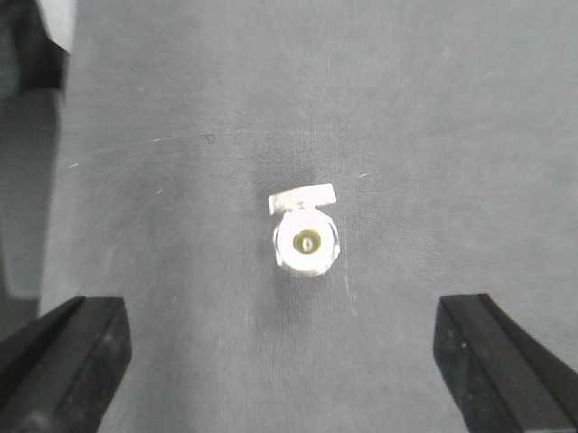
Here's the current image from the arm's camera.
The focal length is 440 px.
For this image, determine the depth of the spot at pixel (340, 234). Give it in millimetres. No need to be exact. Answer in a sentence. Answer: It's roughly 345 millimetres from the lens.
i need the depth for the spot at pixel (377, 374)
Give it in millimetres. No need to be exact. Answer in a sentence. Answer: It's 325 millimetres away.
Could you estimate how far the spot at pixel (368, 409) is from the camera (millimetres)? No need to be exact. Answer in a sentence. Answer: Its depth is about 321 millimetres.
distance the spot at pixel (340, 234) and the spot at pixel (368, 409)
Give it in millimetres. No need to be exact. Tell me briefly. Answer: Somewhere around 126 millimetres.
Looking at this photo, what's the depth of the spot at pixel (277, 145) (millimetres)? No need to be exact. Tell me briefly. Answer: Roughly 363 millimetres.
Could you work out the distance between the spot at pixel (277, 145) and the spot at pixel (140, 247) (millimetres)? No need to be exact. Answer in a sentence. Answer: I'd say 137 millimetres.
